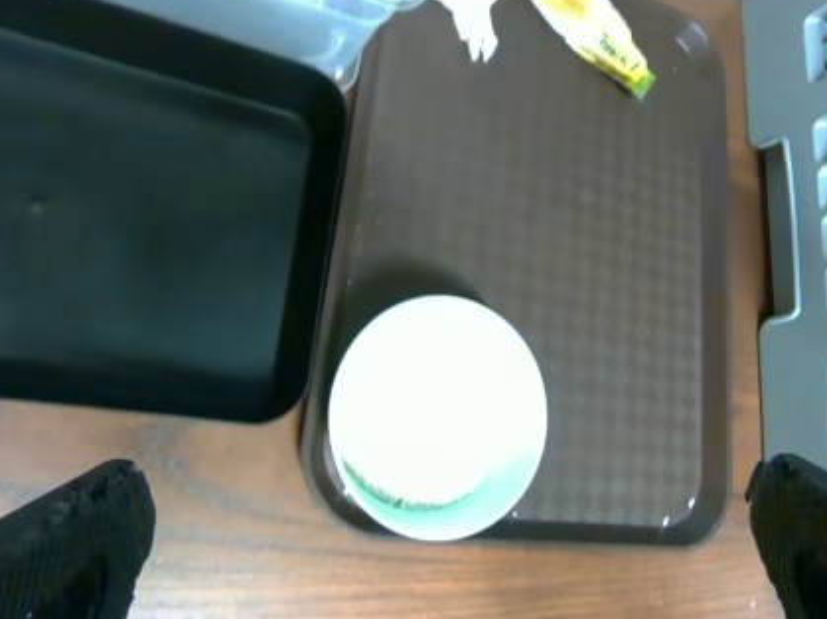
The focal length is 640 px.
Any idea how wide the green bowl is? 4.5 inches
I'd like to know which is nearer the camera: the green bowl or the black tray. the black tray
